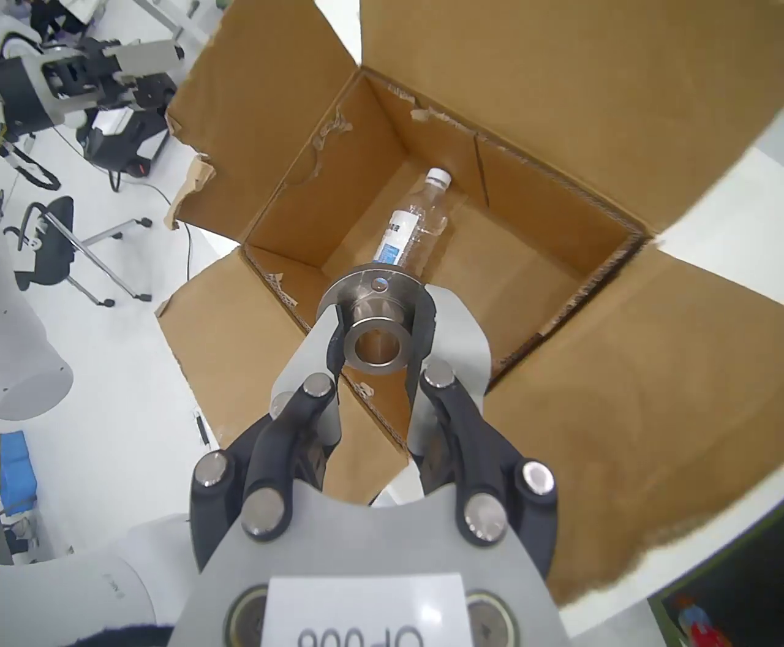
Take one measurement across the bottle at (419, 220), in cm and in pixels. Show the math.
Physical span ≈ 7.1 cm
Edge pixels: (395, 210), (443, 230)
Span in the image = √((443 - 395)² + (230 - 210)²) = 52 px
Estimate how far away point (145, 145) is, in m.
1.659
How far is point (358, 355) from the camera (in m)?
0.132
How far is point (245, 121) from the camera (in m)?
0.258
